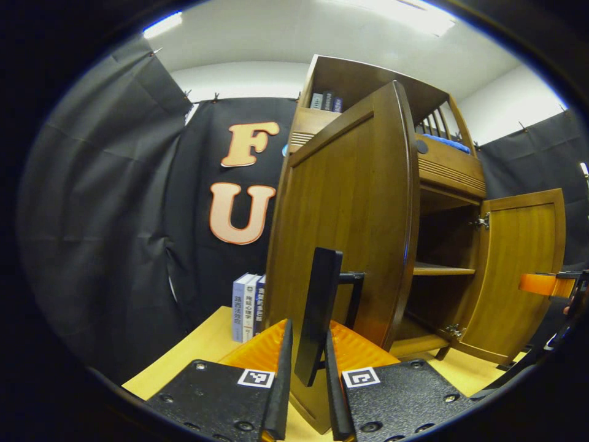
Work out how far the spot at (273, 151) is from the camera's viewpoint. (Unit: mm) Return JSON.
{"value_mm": 878}

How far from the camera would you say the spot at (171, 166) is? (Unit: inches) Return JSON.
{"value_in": 33.2}

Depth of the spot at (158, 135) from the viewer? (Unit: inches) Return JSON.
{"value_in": 29.6}

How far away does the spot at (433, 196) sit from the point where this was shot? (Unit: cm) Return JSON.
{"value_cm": 40.7}

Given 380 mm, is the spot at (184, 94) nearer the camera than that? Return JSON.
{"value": false}

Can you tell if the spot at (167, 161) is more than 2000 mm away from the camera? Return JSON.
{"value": false}

